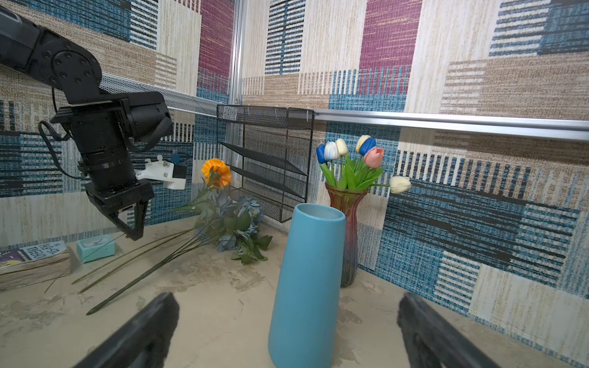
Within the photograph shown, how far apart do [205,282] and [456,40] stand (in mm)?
729

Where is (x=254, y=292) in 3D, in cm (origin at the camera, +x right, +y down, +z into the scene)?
(-8.4, 21.1, 48.4)

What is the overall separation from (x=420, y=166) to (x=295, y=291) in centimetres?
44.6

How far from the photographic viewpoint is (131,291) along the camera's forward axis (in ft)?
1.431

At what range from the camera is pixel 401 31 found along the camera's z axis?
1.833ft

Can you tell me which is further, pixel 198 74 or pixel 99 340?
pixel 198 74

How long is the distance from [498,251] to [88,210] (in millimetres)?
1026

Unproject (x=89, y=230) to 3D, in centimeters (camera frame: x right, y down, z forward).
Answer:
(-59.1, 12.4, 64.8)

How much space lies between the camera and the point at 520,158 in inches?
18.52

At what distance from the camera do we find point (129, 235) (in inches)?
15.30

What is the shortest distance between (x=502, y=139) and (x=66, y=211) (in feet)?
3.458

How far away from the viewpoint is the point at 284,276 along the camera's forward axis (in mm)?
319

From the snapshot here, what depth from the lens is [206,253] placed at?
23.72 inches

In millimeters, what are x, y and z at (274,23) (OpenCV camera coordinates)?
(-72, -523, 784)

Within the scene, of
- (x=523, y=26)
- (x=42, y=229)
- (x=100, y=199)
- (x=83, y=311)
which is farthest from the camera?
(x=42, y=229)

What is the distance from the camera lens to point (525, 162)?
467mm

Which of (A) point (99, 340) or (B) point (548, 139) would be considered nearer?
(A) point (99, 340)

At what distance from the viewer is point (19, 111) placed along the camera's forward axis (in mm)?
500

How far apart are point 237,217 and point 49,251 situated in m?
0.390

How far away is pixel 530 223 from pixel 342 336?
42.5 centimetres

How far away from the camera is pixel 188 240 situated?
25.74 inches

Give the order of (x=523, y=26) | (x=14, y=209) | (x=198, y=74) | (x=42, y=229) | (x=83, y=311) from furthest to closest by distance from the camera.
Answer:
(x=198, y=74), (x=42, y=229), (x=14, y=209), (x=523, y=26), (x=83, y=311)
